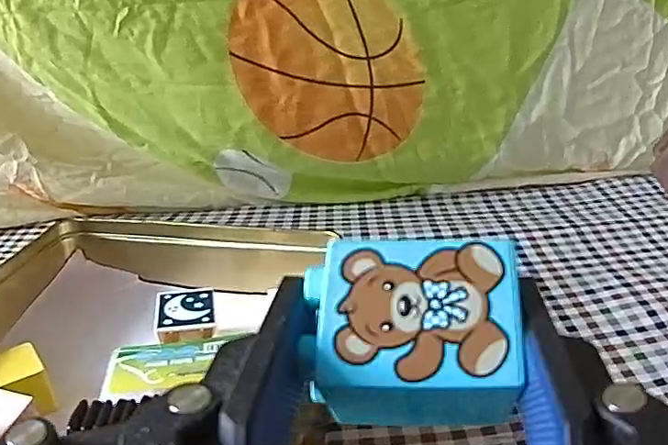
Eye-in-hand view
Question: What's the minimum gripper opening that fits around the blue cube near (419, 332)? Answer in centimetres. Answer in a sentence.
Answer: I'd put it at 3.8 centimetres.

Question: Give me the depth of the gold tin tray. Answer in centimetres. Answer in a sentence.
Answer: It's roughly 32.8 centimetres from the lens.

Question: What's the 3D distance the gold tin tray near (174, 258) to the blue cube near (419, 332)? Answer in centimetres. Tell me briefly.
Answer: About 27.6 centimetres.

